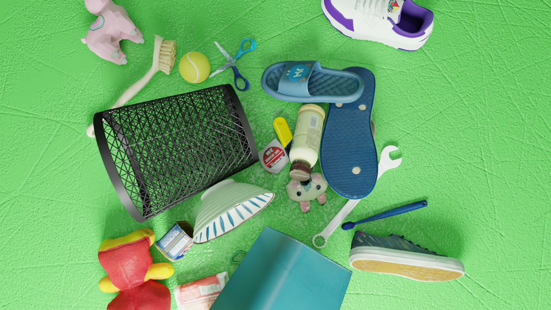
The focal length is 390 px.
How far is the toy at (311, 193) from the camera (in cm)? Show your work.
Edge pixels: (289, 198), (326, 181)
Physical size across the line of sight: about 8.4 cm
Size in pixels = sqrt((326 - 289)^2 + (198 - 181)^2) = 41 px
Depth = focal length * physical size / size in pixels = 390 * 8.4 / 41 = 79.9 cm
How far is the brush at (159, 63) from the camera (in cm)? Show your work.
Edge pixels: (165, 39), (93, 137)
Physical size across the line of sight: about 25.6 cm
Size in pixels = sqrt((165 - 93)^2 + (137 - 39)^2) = 122 px
Depth = focal length * physical size / size in pixels = 390 * 25.6 / 122 = 81.8 cm
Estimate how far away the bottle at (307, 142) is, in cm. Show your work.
Edge pixels: (315, 104), (298, 180)
Physical size across the line of sight: about 15.6 cm
Size in pixels = sqrt((315 - 298)^2 + (180 - 104)^2) = 78 px
Depth = focal length * physical size / size in pixels = 390 * 15.6 / 78 = 78.0 cm
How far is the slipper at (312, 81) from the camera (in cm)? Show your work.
Edge pixels: (260, 81), (364, 83)
Physical size across the line of sight: about 21.3 cm
Size in pixels = sqrt((364 - 260)^2 + (83 - 81)^2) = 104 px
Depth = focal length * physical size / size in pixels = 390 * 21.3 / 104 = 79.9 cm
